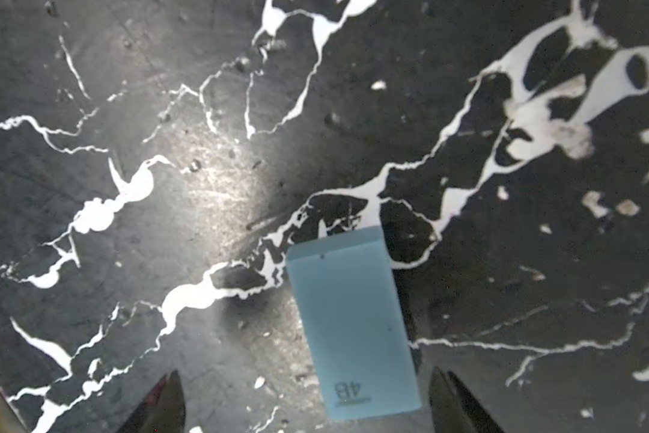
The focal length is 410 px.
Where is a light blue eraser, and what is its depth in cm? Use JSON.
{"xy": [336, 267], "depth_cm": 9.7}
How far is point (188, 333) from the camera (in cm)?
11.7
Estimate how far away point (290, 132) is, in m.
0.101
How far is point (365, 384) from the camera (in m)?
0.103
